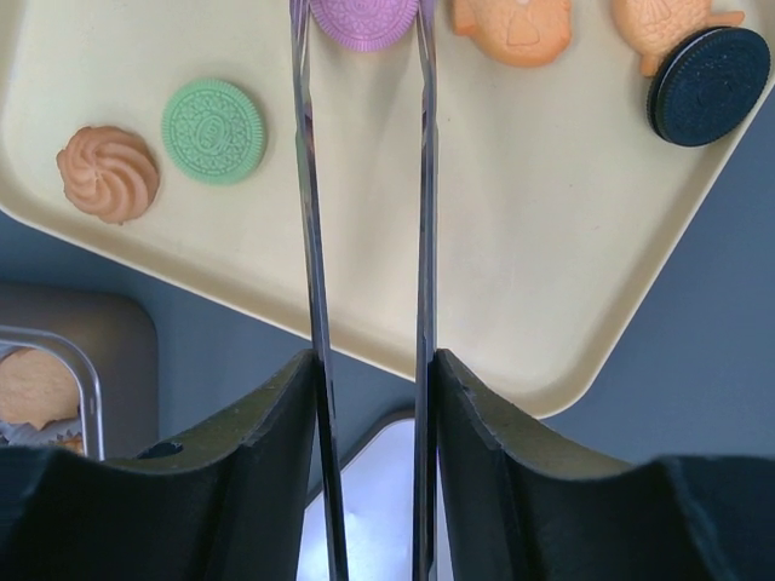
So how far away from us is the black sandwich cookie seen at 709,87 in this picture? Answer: The black sandwich cookie seen at 709,87 sits about 0.191 m away.
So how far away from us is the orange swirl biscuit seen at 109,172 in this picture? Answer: The orange swirl biscuit seen at 109,172 sits about 0.201 m away.
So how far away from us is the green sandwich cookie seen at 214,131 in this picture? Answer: The green sandwich cookie seen at 214,131 sits about 0.204 m away.
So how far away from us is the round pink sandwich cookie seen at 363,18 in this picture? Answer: The round pink sandwich cookie seen at 363,18 sits about 0.189 m away.
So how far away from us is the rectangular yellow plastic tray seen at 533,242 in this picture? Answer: The rectangular yellow plastic tray seen at 533,242 sits about 0.227 m away.
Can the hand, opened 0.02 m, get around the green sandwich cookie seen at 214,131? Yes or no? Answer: no
